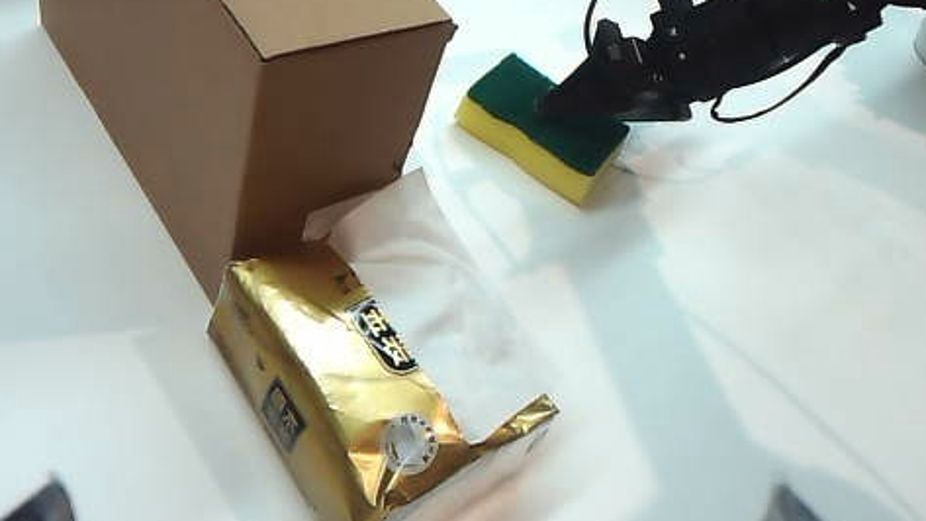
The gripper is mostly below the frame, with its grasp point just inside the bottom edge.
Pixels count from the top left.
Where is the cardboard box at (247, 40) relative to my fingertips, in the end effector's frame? Move 88 mm to the left, 41 mm down and 244 mm forward.
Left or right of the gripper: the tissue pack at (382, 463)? Left!
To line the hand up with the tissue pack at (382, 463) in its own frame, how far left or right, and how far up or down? The in-plane displacement from the gripper axis to the tissue pack at (382, 463) amounts to 40 mm to the left and 199 mm down.
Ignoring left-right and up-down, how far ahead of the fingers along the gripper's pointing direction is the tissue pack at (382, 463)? Roughly 188 mm.
